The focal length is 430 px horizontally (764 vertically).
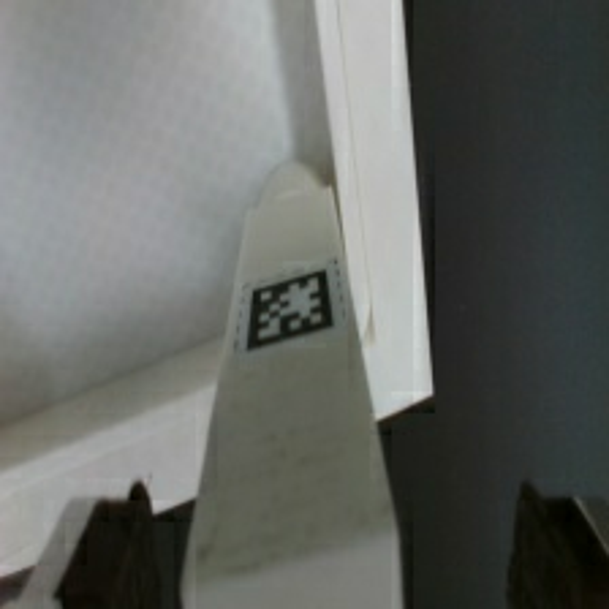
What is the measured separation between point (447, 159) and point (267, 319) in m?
0.112

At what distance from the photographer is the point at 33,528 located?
18.3 centimetres

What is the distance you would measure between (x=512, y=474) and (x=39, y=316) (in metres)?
0.230

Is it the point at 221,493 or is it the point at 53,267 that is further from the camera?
the point at 53,267

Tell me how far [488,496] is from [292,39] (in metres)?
0.161

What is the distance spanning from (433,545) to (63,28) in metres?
0.217

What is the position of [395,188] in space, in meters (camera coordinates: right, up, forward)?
(0.032, 0.023, 0.156)

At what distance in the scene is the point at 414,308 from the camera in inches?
6.58

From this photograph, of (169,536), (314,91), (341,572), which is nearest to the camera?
(341,572)

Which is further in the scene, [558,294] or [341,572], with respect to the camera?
[558,294]

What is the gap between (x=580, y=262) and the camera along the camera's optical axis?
19.6 centimetres

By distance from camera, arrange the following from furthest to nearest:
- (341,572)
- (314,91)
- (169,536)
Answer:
1. (169,536)
2. (314,91)
3. (341,572)

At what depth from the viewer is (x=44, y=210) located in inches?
7.11

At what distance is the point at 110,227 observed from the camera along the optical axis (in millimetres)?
183

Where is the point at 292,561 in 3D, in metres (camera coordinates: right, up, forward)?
(-0.002, -0.021, 0.061)

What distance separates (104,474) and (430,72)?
6.43 inches

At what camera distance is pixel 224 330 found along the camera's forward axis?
195mm

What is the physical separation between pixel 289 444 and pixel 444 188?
135mm

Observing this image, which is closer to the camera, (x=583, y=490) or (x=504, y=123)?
(x=504, y=123)

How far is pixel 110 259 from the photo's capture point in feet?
0.611

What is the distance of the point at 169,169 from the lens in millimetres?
179

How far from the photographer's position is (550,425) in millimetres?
215

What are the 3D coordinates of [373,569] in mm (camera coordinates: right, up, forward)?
(9, -22, 61)
